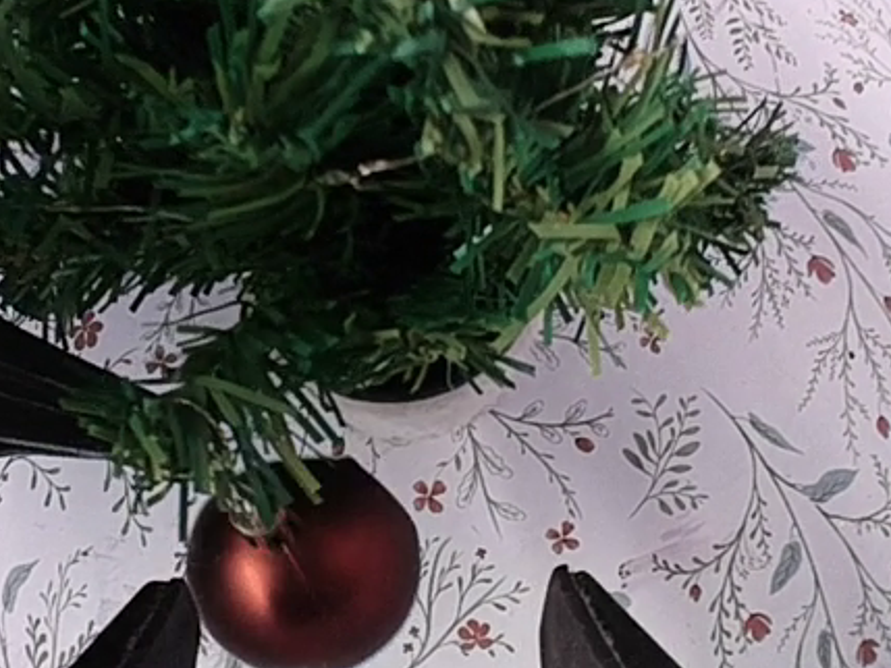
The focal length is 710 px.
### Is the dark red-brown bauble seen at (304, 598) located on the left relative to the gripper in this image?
yep

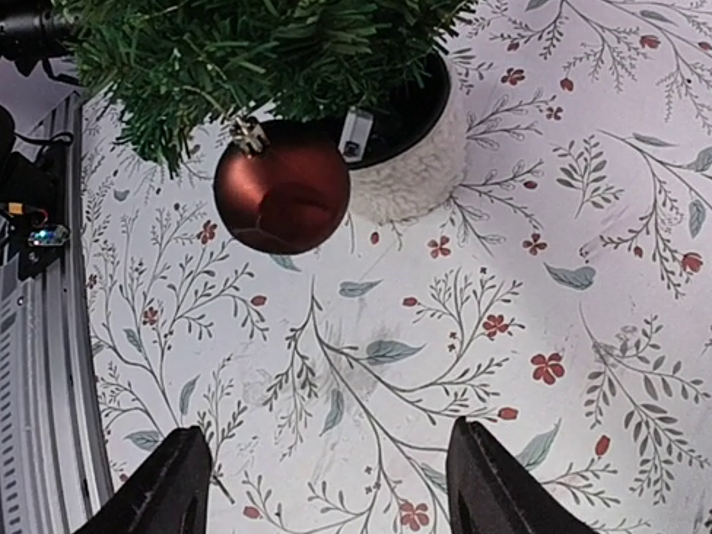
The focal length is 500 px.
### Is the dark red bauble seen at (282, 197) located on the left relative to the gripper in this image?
yep

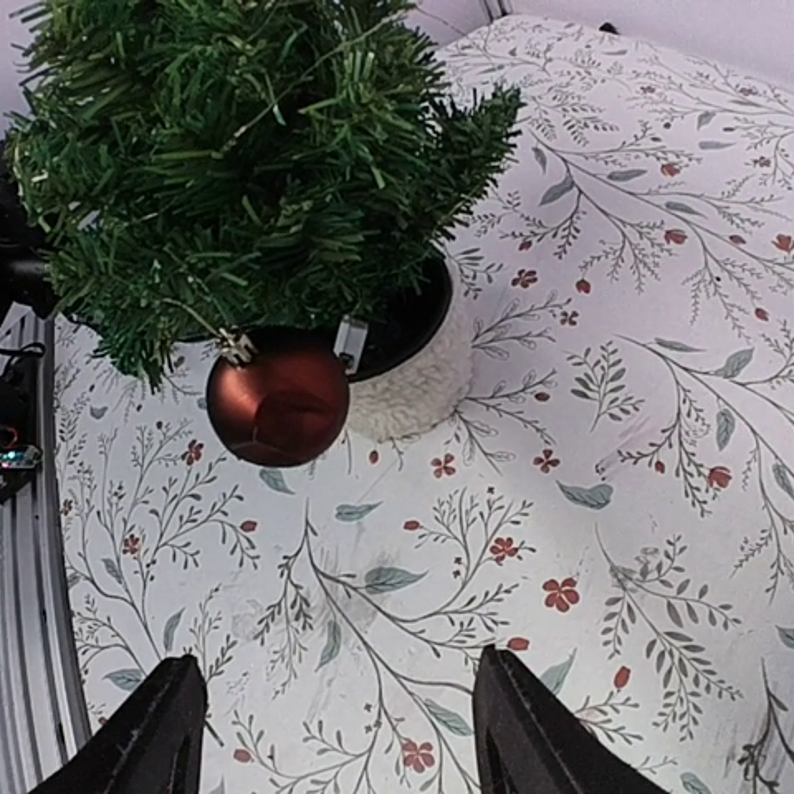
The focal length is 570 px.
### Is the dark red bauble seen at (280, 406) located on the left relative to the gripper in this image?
yep

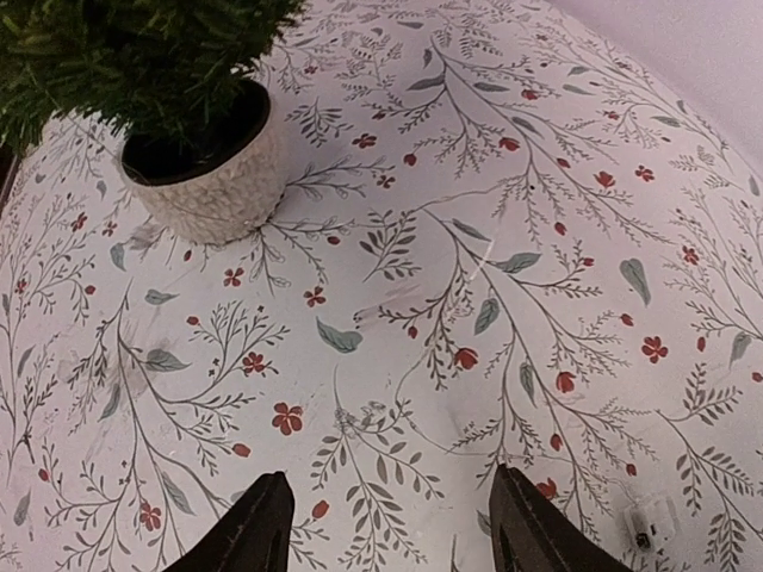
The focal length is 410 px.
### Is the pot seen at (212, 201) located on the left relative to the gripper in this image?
yep

